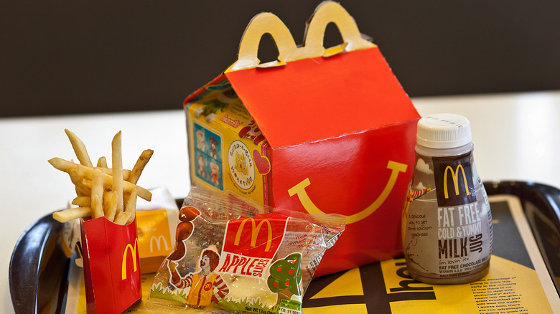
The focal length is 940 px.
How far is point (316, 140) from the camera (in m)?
0.764
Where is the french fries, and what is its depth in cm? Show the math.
Pixel: (102, 184)
Endpoints: (49, 162), (148, 200)
Apparent size = √((148 - 49)² + (200 - 162)²) = 106 px
Physical size ≈ 8.2 cm
Depth = focal length · physical size / apparent size = 940 · 8.2 / 106 = 72.7 cm
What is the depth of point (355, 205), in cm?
79.8
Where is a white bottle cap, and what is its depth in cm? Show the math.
Pixel: (444, 131)
Endpoints: (416, 132), (469, 130)
Apparent size = √((469 - 416)² + (132 - 130)²) = 53 px
Physical size ≈ 4.2 cm
Depth = focal length · physical size / apparent size = 940 · 4.2 / 53 = 74.5 cm
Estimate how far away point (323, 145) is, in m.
0.767
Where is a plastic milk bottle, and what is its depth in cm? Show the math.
Pixel: (446, 206)
Endpoints: (442, 114), (449, 283)
Apparent size = √((449 - 442)² + (283 - 114)²) = 169 px
Physical size ≈ 13.7 cm
Depth = focal length · physical size / apparent size = 940 · 13.7 / 169 = 76.2 cm
